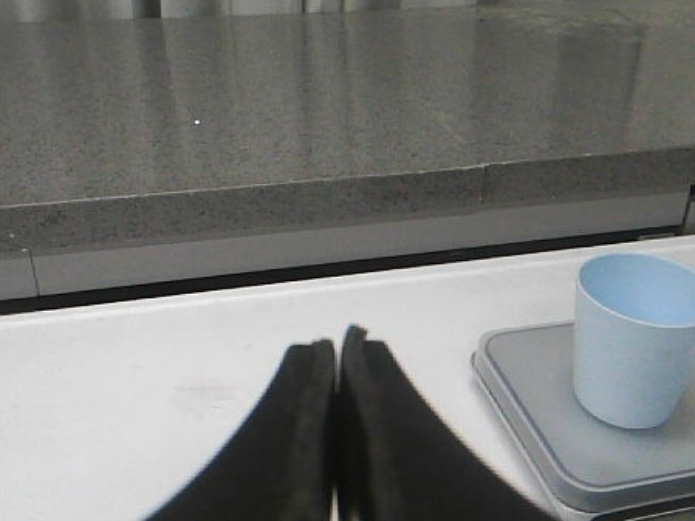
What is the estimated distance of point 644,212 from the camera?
72.7 cm

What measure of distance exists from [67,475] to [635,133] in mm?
557

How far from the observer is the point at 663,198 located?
2.373 ft

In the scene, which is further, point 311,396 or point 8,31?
point 8,31

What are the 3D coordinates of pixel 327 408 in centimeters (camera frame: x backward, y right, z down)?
(-10.5, -0.3, 2.0)

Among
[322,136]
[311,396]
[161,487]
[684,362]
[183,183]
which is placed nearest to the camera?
[311,396]

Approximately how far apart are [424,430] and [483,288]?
1.879 ft

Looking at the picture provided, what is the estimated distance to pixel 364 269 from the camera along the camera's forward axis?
682 mm

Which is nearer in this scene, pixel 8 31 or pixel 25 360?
pixel 25 360

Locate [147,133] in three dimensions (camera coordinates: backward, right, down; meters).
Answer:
(-0.700, -0.186, -0.118)

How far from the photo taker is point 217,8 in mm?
1166

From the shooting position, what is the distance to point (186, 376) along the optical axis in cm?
54.8

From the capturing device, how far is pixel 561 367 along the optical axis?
0.505 m

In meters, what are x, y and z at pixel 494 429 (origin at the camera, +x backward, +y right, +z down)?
(-0.509, 0.096, 0.110)

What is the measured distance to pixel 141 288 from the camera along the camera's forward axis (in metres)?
0.640

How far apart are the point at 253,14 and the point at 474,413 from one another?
32.56 inches

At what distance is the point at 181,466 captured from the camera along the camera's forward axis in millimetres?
477

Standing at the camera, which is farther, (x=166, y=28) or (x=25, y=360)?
(x=166, y=28)

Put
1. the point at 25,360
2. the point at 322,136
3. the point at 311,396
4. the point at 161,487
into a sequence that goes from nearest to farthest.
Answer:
1. the point at 311,396
2. the point at 161,487
3. the point at 25,360
4. the point at 322,136

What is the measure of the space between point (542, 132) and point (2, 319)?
19.57 inches

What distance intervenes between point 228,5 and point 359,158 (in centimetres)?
62.0

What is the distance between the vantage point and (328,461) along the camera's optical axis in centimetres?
10.0

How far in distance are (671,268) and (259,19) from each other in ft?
2.726
